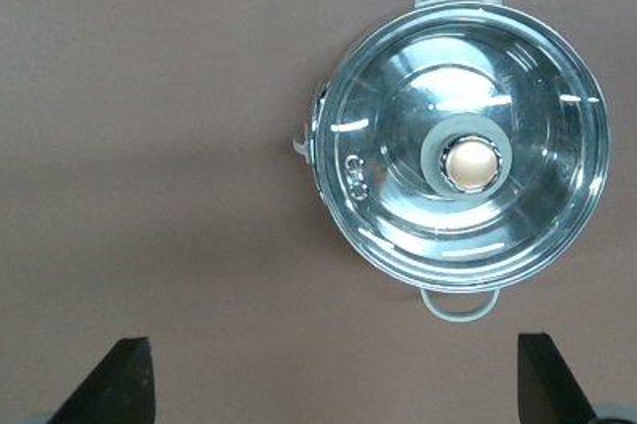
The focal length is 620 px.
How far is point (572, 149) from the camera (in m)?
0.543
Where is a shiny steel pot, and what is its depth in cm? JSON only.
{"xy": [453, 146], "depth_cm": 45.9}
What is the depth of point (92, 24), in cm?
62.5
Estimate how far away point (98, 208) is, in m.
0.647
